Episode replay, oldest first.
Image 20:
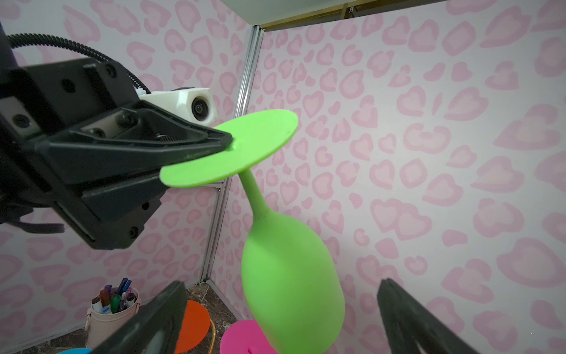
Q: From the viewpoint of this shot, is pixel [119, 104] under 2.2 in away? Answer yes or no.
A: no
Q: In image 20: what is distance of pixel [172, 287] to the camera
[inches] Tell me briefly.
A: 3.3 in, roughly.
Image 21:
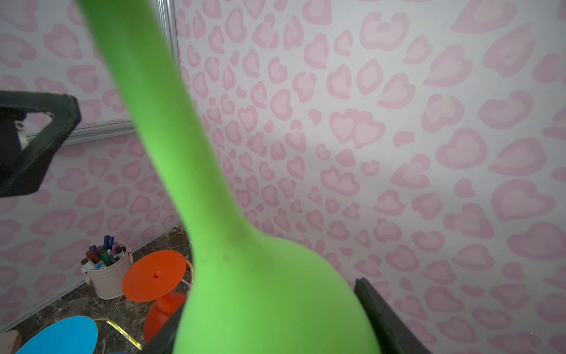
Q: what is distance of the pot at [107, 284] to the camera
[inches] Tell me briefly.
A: Depth: 20.8 in.
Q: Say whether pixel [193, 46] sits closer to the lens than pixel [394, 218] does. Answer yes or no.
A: no
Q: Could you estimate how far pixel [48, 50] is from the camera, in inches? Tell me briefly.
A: I'd say 17.2 in.
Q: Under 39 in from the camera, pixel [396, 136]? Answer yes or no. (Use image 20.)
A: yes
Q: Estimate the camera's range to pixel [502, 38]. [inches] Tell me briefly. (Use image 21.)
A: It's about 11.8 in away.
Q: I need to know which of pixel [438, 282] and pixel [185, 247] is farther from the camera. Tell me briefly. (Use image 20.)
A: Looks like pixel [185, 247].
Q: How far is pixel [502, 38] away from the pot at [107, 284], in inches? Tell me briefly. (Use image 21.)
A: Somewhere around 37.5 in.
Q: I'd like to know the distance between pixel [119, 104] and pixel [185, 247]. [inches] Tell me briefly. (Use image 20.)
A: They're about 30.1 in apart.
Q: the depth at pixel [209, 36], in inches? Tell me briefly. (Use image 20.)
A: I'd say 25.1 in.
